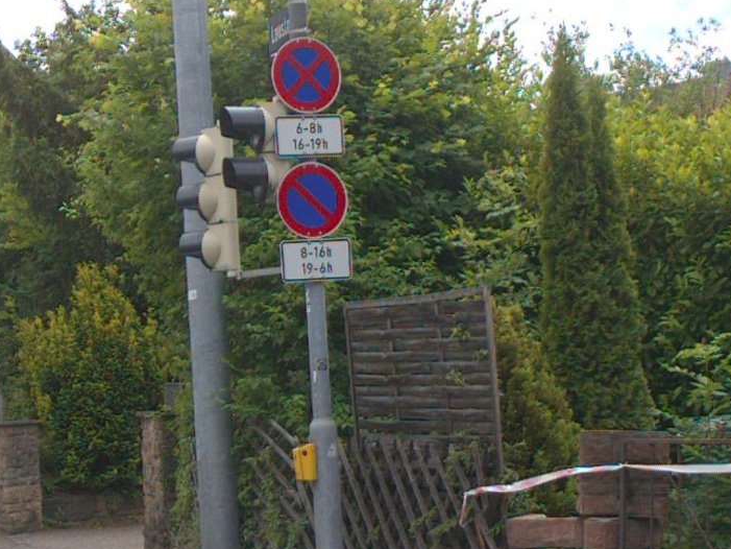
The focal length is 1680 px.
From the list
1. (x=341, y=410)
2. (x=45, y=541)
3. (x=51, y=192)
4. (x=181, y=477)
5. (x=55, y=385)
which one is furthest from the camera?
(x=51, y=192)

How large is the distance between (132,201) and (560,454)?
5.34m

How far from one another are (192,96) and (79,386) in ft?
31.6

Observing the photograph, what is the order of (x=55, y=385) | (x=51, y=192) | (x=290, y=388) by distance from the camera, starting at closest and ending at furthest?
1. (x=290, y=388)
2. (x=55, y=385)
3. (x=51, y=192)

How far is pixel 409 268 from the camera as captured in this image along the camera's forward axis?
12.2 m

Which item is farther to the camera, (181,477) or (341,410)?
(181,477)

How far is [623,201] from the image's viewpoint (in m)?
12.1

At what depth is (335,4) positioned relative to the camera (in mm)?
12033

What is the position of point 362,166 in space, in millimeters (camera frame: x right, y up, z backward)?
(-28, 708, -11770)

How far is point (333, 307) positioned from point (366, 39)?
8.03ft

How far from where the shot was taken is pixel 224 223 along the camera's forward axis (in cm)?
1008

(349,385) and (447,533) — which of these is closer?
(447,533)

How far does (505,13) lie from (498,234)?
2.20m

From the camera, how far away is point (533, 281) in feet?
40.1

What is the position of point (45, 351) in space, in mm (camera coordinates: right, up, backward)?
(-3958, -889, -20609)

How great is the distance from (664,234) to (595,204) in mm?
2609

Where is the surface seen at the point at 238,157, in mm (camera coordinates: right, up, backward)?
(-760, 665, -10041)

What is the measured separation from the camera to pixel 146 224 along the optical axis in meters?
12.9

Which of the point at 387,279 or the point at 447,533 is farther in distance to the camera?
the point at 387,279

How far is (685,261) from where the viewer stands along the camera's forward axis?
11717mm

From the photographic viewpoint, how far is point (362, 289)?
11416 millimetres

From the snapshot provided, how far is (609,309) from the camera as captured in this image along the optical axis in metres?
10.1

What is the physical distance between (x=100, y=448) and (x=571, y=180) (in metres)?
11.5
